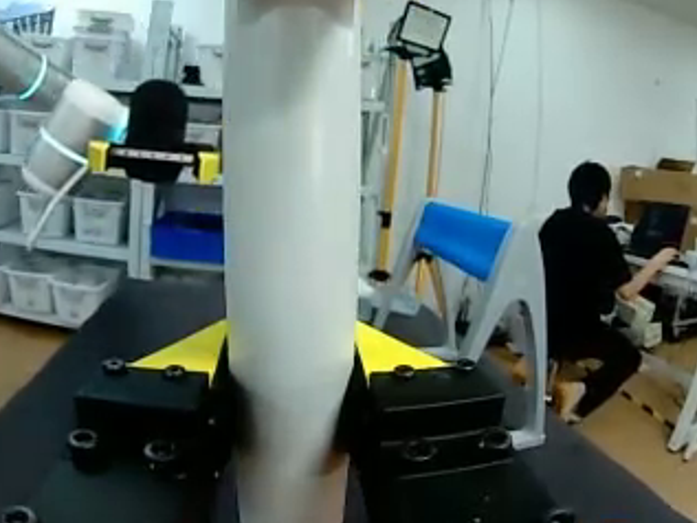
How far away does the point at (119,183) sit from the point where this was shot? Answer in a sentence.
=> The point at (119,183) appears at a camera distance of 246 centimetres.
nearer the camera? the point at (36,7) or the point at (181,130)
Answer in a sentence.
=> Of the two, the point at (36,7) and the point at (181,130), the one nearest the camera is the point at (181,130).
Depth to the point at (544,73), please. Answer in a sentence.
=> The camera sees the point at (544,73) at a depth of 288 centimetres.
